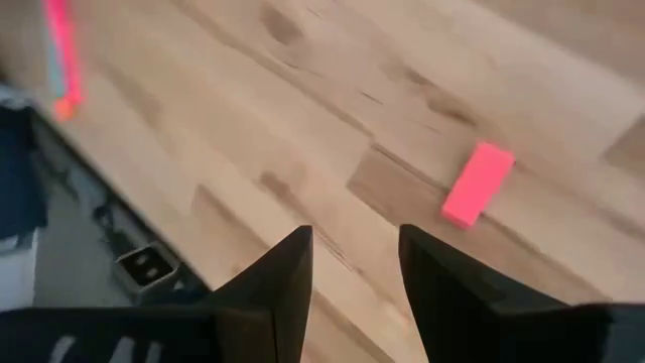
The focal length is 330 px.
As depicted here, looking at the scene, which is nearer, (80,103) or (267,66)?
(267,66)

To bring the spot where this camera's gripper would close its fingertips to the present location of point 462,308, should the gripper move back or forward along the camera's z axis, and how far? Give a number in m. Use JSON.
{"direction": "back", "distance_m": 0.044}

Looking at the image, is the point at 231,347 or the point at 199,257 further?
the point at 199,257

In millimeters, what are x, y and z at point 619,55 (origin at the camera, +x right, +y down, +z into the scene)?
(132, -57, 146)

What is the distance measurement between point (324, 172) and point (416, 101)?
8.0 cm

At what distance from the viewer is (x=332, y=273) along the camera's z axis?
24.8cm

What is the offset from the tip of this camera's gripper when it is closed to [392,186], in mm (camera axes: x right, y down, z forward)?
(30, -15, 100)

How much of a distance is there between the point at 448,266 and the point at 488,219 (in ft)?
0.430

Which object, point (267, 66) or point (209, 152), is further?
point (209, 152)

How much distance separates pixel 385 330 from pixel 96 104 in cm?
37.3

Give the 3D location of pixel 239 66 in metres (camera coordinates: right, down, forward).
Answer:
(-0.068, -0.087, 0.247)

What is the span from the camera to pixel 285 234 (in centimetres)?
26.0

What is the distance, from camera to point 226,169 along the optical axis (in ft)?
0.909

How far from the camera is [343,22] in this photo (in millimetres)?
201

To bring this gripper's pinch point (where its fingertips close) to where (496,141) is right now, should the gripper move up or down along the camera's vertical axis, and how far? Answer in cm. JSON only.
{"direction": "up", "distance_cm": 4.0}

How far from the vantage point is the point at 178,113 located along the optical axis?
0.957 feet

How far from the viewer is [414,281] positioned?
0.089 metres

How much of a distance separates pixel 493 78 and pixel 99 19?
1.192 feet

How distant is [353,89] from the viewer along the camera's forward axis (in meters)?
0.208

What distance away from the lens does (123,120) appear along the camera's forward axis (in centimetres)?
33.5

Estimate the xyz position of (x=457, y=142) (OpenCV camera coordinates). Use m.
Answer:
(0.073, -0.022, 0.186)

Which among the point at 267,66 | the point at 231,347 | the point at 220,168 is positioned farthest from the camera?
the point at 220,168

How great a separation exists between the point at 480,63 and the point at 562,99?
43mm

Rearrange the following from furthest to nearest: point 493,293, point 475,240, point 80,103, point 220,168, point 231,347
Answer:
point 80,103 > point 220,168 > point 475,240 > point 493,293 > point 231,347

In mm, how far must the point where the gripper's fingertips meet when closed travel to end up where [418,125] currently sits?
108

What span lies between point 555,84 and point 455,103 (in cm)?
4.7

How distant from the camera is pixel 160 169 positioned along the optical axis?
0.323 meters
